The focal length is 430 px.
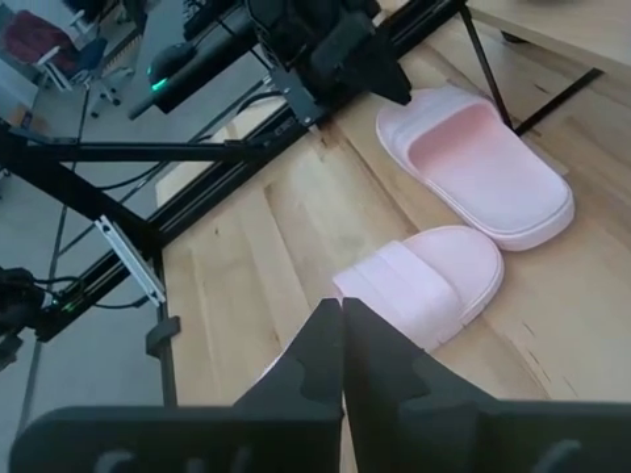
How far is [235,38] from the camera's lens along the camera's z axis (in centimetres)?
84.8

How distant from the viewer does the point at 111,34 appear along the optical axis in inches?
182.69

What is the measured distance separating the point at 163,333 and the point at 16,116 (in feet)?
20.35

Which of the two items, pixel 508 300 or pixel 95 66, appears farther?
pixel 95 66

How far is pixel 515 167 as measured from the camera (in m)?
0.38

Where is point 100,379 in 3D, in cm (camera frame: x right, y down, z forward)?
(-106.1, 70.4, 205.7)

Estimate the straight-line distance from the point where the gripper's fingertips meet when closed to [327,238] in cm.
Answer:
38.8

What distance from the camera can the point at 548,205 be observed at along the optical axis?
340 millimetres

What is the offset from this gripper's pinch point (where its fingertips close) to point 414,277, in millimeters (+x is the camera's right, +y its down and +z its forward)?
(72, 14, 237)

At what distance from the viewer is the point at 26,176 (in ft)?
1.76

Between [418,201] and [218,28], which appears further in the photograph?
[218,28]

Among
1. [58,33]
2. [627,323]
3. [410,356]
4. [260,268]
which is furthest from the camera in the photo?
[58,33]

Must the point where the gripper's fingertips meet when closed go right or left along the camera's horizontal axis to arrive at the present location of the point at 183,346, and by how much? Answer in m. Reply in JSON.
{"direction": "left", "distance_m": 0.175}

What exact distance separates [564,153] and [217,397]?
1.386ft

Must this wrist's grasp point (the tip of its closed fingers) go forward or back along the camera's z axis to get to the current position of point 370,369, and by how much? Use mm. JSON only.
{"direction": "back", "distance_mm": 36}

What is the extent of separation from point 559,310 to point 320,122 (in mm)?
407

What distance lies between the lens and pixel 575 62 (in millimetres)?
435

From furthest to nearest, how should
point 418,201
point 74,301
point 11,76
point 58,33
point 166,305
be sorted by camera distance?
1. point 11,76
2. point 58,33
3. point 74,301
4. point 166,305
5. point 418,201

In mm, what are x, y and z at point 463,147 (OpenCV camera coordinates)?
(144, -86, 420)

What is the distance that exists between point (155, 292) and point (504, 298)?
0.47 m

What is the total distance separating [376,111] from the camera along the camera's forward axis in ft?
1.86

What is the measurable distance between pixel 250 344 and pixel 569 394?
0.31 m

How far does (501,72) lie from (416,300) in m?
0.30

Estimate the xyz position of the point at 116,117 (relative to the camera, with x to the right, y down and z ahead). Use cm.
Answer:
(-184.3, -110.0, 388.3)

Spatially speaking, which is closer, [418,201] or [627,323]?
[627,323]

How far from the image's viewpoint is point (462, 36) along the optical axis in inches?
21.64

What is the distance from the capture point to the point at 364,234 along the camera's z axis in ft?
1.54
